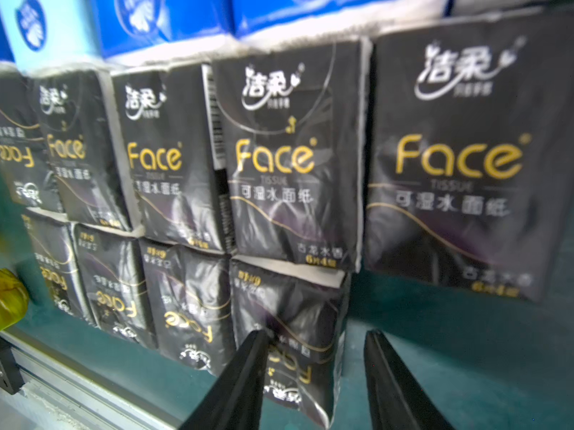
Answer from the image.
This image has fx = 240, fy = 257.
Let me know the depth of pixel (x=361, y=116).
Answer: About 6.2 cm.
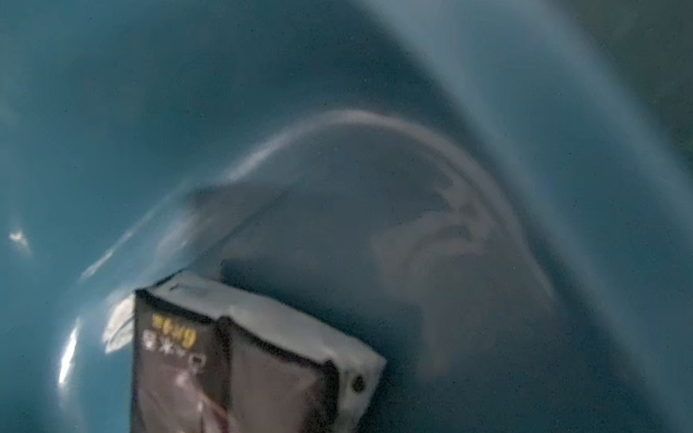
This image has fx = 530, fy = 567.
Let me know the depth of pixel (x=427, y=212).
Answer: About 9.5 cm.
